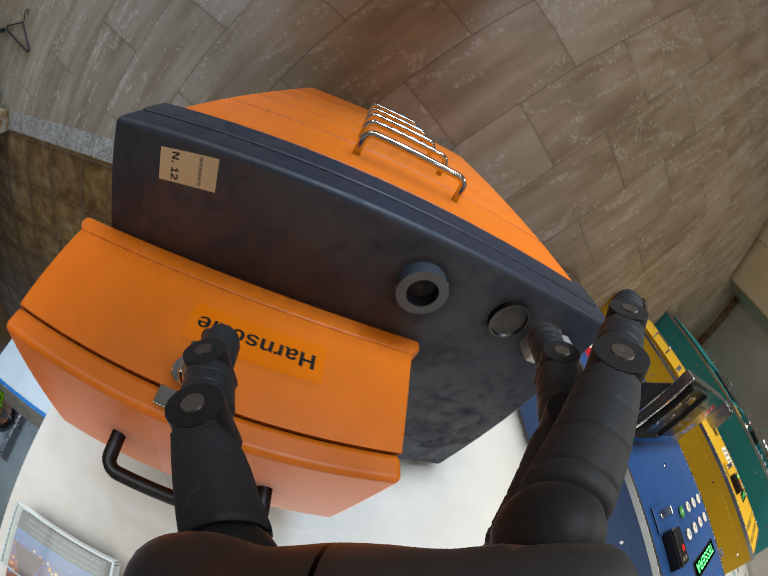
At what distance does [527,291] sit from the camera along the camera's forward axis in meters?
0.298

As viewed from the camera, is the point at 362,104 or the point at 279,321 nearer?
the point at 279,321

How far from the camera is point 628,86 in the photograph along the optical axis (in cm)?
81.9

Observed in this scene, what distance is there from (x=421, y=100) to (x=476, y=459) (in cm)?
108.8

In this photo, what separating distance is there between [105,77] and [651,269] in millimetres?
2920

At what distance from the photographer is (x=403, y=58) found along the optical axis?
84.8 cm

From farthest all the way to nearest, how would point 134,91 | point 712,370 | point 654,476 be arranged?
point 712,370 → point 134,91 → point 654,476

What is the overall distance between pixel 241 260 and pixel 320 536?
1.431 ft

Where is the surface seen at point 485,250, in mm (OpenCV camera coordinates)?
(98, -36, 290)

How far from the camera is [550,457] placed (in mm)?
43

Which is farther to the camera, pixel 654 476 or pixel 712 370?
pixel 712 370

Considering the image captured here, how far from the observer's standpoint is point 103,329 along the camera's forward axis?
0.168 metres

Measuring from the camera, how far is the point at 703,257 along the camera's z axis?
1.311m

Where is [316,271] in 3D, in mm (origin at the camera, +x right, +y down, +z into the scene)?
(-61, -15, 280)

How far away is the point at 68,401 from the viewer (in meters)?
0.162

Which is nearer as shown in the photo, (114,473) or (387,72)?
(114,473)

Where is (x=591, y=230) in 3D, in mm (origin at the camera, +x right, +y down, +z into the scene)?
(974, -270, 1236)

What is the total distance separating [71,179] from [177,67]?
893 millimetres

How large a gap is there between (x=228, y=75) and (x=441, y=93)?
758mm

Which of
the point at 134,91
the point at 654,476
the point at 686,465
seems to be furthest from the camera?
the point at 134,91

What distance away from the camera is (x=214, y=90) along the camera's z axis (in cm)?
86.7

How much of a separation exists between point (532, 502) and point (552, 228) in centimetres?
143.4

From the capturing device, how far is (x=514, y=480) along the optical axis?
64mm
